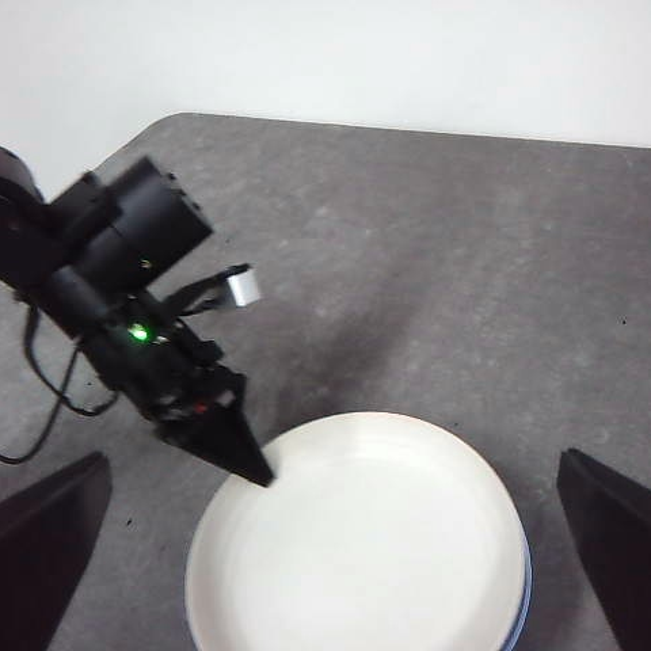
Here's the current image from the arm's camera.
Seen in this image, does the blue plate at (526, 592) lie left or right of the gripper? Right.
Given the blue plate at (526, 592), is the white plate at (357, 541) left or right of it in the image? Left.
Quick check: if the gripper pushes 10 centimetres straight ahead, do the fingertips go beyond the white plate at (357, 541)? No.
